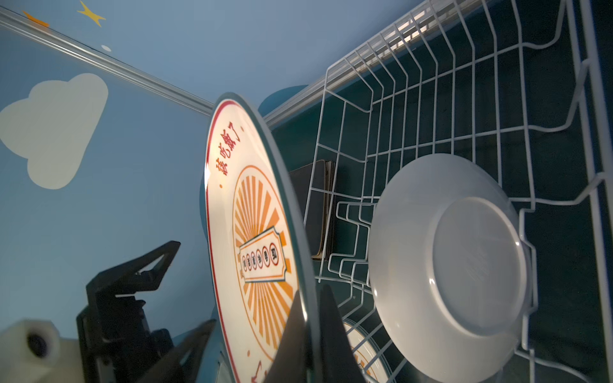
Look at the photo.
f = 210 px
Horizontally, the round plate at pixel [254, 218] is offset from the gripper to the left.
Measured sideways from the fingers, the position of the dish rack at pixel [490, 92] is 25.0 cm to the right.
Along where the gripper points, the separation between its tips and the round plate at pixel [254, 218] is 6.5 cm.
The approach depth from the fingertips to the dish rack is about 25.4 cm.
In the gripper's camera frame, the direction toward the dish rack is up.
